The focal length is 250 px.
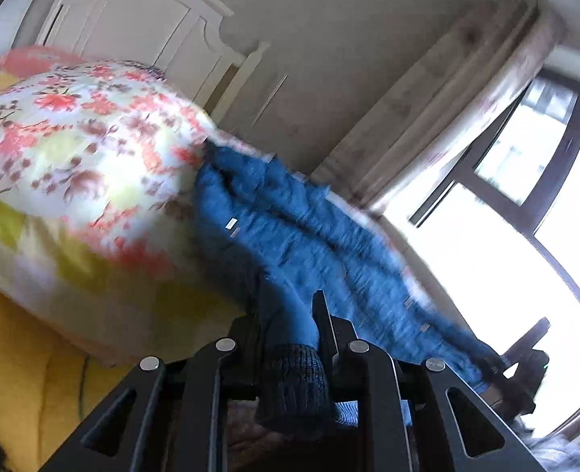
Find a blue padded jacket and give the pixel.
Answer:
(290, 232)

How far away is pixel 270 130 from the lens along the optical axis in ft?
4.525

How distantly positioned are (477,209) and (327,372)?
4.646 ft

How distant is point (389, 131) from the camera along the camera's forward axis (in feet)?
3.856

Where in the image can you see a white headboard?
[137,22]

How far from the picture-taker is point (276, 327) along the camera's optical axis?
0.283 ft

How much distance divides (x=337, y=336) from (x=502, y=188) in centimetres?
137.1

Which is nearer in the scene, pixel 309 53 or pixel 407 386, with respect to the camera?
pixel 407 386

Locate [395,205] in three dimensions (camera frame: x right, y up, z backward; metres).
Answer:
(0.453, 0.133, -1.003)

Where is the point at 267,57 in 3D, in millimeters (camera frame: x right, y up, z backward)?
(-123, 974, -1106)

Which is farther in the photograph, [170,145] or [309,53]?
[309,53]

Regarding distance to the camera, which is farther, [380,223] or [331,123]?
[331,123]

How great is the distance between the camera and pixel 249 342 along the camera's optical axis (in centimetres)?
8.3

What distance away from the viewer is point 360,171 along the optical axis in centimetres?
124.6

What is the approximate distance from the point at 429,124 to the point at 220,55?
1.095 meters

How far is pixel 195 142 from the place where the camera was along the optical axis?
1.614 ft

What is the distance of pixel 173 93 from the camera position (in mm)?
510

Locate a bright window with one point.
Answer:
[532, 211]

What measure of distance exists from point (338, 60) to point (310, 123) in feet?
1.457

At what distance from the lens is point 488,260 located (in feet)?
3.120
